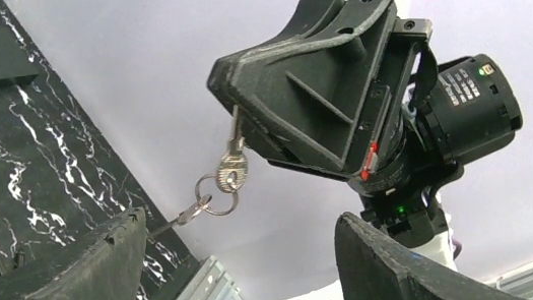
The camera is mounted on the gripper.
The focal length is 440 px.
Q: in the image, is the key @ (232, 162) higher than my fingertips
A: Yes.
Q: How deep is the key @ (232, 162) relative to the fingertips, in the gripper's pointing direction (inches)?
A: Still 1.3 inches.
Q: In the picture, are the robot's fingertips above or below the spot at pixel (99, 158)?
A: In the picture, the robot's fingertips are below the spot at pixel (99, 158).
